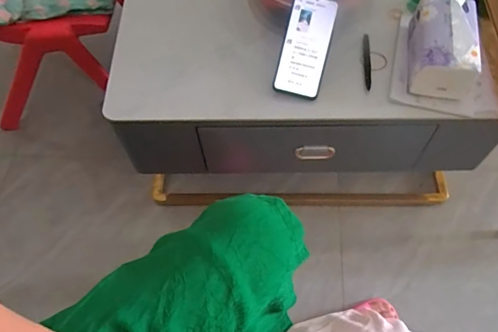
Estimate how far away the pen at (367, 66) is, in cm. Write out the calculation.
Opposite edges: (365, 34), (368, 91)
Real size across the view: about 10.0 cm
Apparent size = sqrt((368 - 365)^2 + (91 - 34)^2) = 57 px
Focal length: about 410 px
Depth = focal length * real size / apparent size = 410 * 10.0 / 57 = 71.9 cm
